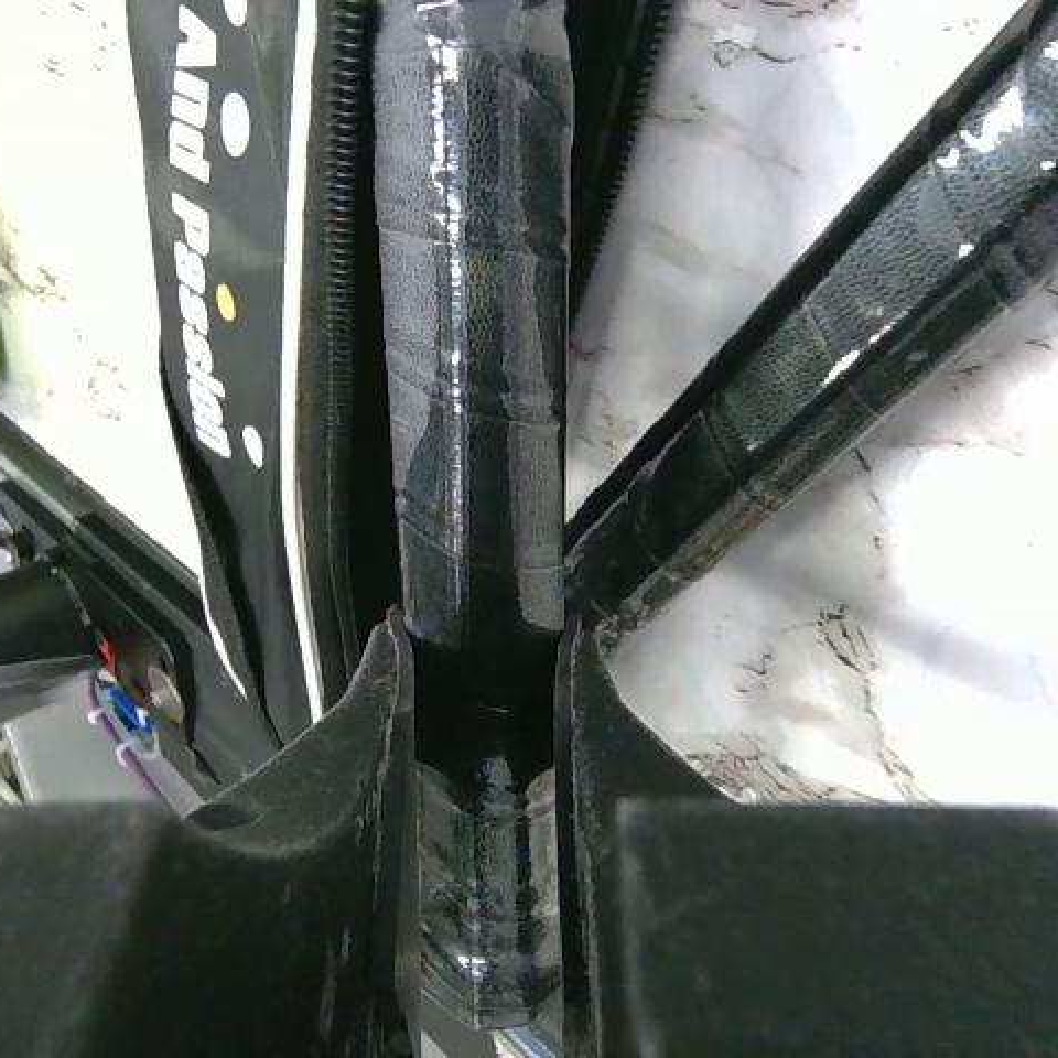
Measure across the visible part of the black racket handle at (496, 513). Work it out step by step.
Real size ≈ 2.4 cm
Endpoints: (395, 513), (563, 513)
Size in the image = 563 − 395 = 168 px
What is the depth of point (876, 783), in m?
0.17
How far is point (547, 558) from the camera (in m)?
0.12
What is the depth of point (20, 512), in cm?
46.5
